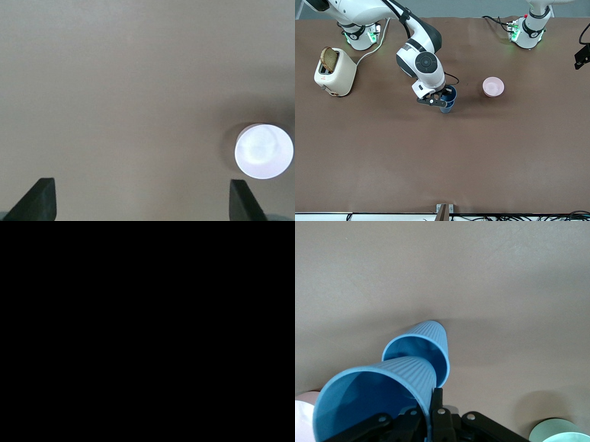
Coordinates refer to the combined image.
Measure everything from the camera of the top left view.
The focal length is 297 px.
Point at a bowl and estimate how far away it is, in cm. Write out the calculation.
Position in the image: (264, 150)
Edge pixels: (234, 151), (293, 151)
Size in pixels = 293 − 234 = 59 px
Actual size ≈ 12.0 cm
Depth = focal length × actual size / size in pixels = 297 × 12.0 / 59 = 60.4 cm
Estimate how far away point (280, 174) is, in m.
0.649
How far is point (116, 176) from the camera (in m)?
0.670
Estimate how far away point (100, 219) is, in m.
0.690
